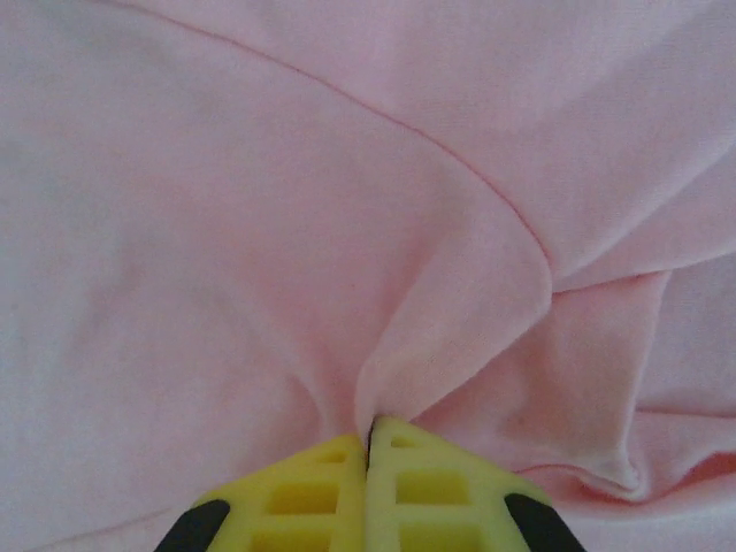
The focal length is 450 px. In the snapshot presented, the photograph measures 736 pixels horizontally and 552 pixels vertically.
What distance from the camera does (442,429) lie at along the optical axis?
0.380 feet

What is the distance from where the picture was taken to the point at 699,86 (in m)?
0.095

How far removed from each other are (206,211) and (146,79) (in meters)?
0.035

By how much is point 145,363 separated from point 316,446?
0.074 meters

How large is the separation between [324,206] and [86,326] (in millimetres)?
77

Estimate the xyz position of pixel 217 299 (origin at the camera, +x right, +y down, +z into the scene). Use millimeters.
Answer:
(-39, 6, 122)

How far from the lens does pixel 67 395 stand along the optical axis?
0.434 feet

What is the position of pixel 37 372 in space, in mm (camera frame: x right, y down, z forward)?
(-96, 28, 132)

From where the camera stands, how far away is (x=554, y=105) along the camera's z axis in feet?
0.329

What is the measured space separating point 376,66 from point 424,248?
0.044m

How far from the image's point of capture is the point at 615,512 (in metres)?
0.119

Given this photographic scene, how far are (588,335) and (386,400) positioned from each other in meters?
0.052

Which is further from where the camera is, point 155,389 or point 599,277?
point 155,389

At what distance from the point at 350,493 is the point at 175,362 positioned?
0.082 meters

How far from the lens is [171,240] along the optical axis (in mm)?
119

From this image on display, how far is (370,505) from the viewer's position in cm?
6.1

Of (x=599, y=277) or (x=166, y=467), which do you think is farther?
(x=166, y=467)

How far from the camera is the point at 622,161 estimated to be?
3.90 inches

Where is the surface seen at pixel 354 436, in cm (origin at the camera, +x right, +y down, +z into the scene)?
(-0.1, 3.0, 8.6)

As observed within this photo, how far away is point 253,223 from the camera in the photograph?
116 millimetres

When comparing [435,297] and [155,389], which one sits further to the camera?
[155,389]
